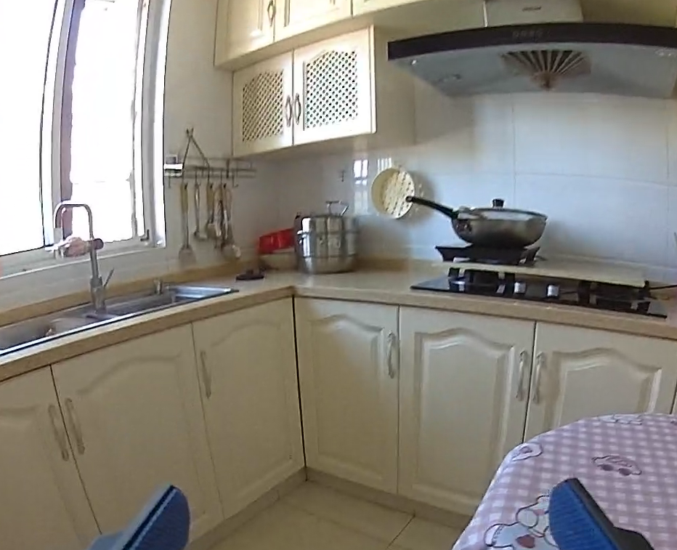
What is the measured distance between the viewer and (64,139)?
1435mm

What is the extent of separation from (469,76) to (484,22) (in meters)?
0.230

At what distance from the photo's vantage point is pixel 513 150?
63.88 inches

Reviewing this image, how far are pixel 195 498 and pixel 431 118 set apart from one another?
1696 mm

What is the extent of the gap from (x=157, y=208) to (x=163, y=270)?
0.881ft

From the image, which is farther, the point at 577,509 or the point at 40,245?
the point at 40,245

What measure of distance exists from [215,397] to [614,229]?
149.6 cm

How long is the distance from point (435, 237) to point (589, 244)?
2.089ft

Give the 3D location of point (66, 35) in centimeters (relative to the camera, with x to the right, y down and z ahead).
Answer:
(-108.3, -101.9, 136.9)

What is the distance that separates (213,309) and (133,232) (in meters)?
0.846

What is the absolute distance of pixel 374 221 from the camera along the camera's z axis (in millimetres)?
2011

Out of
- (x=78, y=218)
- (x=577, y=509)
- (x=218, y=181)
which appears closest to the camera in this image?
(x=577, y=509)

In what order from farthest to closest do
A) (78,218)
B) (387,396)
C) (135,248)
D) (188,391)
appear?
(135,248) → (78,218) → (387,396) → (188,391)

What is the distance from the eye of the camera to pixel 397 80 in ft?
5.651

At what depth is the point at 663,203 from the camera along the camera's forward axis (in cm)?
130.2

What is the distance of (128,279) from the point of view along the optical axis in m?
1.644

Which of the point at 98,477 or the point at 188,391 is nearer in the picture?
the point at 98,477

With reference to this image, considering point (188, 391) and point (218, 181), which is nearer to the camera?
point (188, 391)

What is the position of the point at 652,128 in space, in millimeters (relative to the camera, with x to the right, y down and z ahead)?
(1124, -607, 1296)

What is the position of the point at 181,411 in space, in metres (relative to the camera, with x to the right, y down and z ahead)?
(-0.451, 0.372, 1.175)

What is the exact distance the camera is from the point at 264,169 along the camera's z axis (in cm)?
220.3

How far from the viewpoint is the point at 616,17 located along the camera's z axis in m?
1.126

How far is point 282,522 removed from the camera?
139.4 centimetres
